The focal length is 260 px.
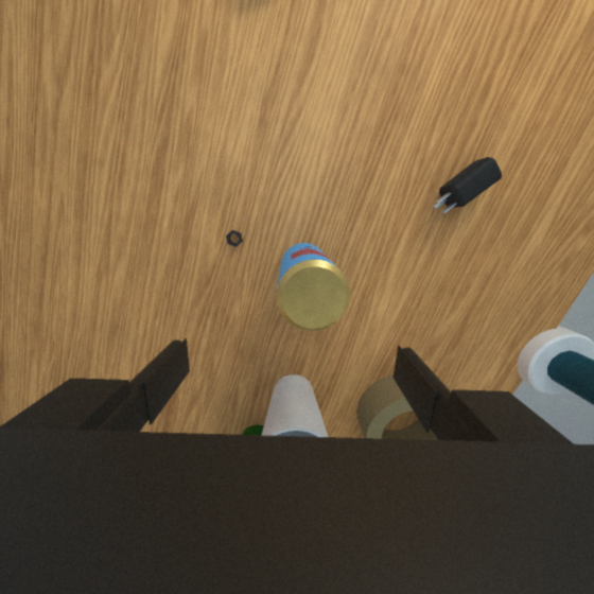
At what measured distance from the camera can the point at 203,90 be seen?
255mm

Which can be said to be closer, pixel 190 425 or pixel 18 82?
pixel 18 82

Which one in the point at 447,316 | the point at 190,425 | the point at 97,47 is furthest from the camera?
the point at 190,425

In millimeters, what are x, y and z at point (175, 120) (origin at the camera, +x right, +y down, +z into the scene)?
(-123, -178, 262)

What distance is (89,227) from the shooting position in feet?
0.947

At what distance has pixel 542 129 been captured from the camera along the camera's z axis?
0.275 m

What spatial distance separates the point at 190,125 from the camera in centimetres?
26.4

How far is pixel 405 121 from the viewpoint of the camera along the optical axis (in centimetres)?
26.9

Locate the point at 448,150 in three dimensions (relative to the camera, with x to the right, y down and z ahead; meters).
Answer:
(0.162, -0.157, 0.278)

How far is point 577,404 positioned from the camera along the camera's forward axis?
141.6 cm

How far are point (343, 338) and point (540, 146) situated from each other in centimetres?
30.2

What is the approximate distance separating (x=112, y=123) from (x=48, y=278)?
7.50 inches

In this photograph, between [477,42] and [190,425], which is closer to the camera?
[477,42]

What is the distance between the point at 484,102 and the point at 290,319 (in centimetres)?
30.3

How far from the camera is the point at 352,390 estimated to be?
1.189ft

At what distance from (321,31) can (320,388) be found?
395mm

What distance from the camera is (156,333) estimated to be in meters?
0.328
